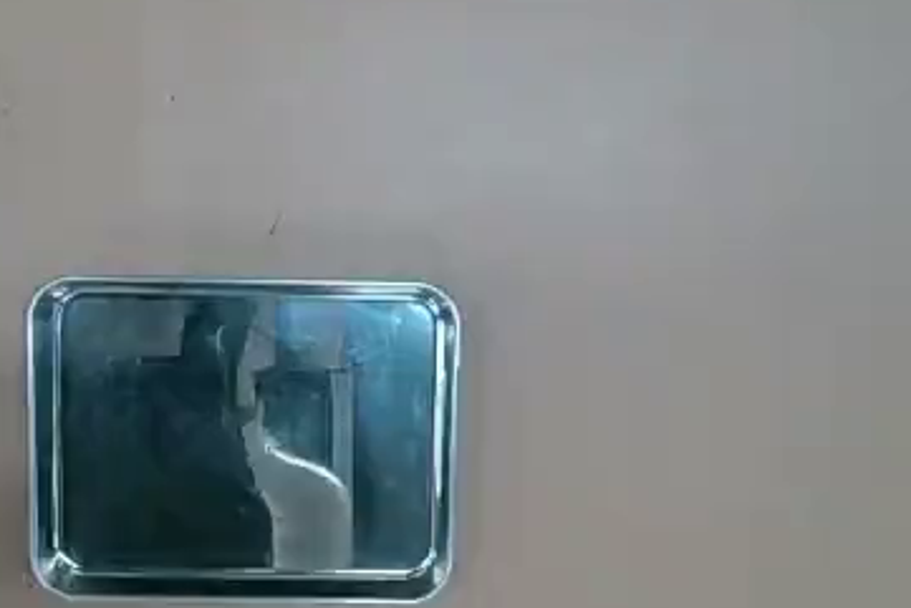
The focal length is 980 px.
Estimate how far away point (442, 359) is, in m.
0.613
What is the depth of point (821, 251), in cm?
61.5
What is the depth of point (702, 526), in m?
0.633
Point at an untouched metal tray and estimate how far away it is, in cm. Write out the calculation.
Location: (240, 440)
Edges: (32, 437), (453, 444)
Size in pixels = √((453 − 32)² + (444 − 437)²) = 421 px
Actual size ≈ 26.5 cm
Depth = focal length × actual size ÷ size in pixels = 980 × 26.5 ÷ 421 = 61.7 cm
